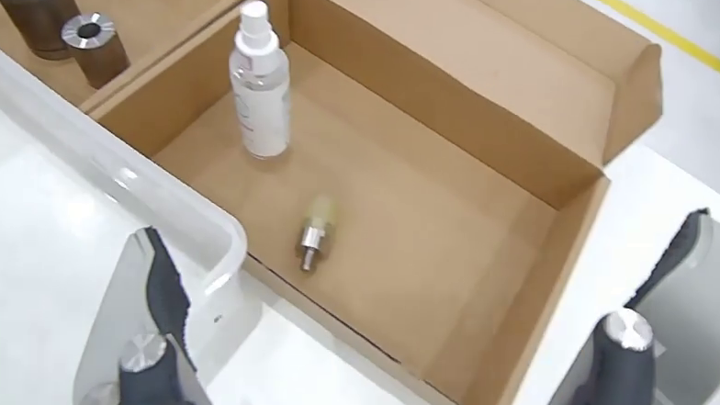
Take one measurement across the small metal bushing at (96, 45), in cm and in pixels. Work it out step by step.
Actual span: about 3.8 cm
Edges: (75, 59), (117, 33)
Apparent span = sqrt((117 - 75)^2 + (59 - 33)^2) = 49 px
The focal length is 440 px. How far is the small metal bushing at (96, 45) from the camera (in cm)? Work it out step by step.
Depth = focal length * actual span / apparent span = 440 * 3.8 / 49 = 34.1 cm
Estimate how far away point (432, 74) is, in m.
0.376
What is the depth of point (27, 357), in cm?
27.4
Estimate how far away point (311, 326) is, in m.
0.319
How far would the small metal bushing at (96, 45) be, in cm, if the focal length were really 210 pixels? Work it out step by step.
Depth = focal length * actual span / apparent span = 210 * 3.8 / 49 = 16.3 cm
